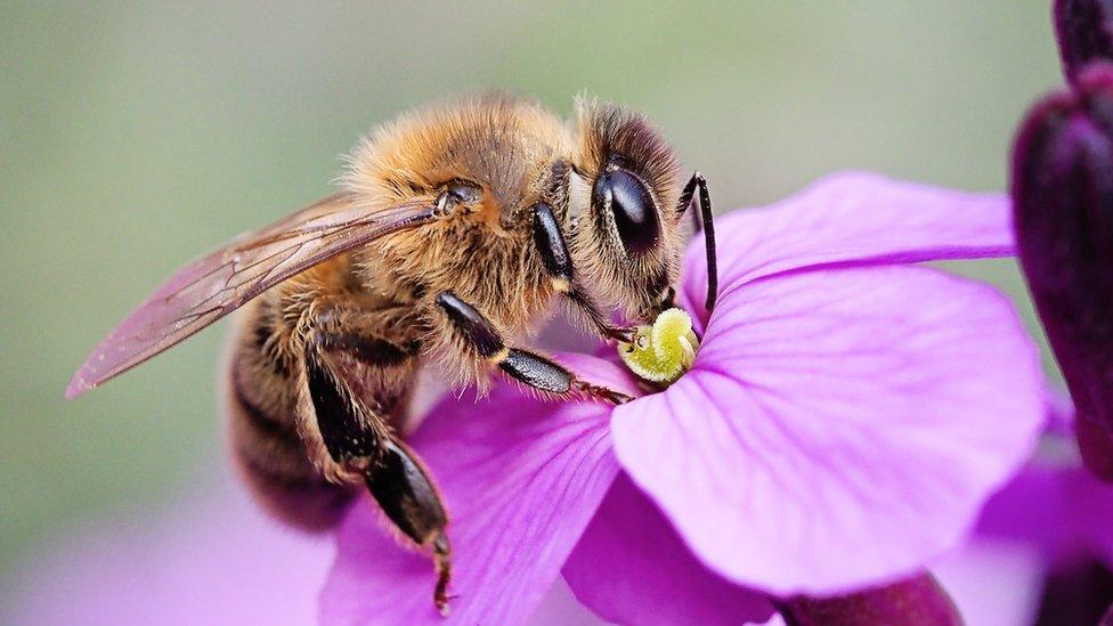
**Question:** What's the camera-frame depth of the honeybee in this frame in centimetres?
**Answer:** 4.4 cm

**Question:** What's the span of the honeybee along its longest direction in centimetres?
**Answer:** 1.3 cm

